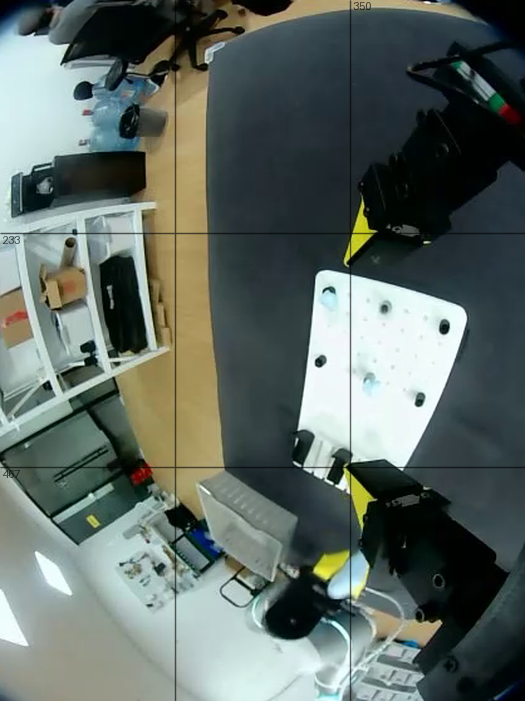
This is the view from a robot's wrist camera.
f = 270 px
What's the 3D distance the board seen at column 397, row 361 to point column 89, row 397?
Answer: It's about 396.4 cm.
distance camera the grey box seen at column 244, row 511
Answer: About 47.8 cm from the camera.
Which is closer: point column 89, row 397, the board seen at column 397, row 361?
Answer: The board seen at column 397, row 361, it seems.
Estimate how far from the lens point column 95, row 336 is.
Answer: Around 153.2 cm.
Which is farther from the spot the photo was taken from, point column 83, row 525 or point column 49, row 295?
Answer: Point column 83, row 525 is the more distant one.
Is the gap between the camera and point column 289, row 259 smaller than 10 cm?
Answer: nope
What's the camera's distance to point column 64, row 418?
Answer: I'd estimate 284.0 cm.
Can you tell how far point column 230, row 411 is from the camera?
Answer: Point column 230, row 411 sits about 47.7 cm away.
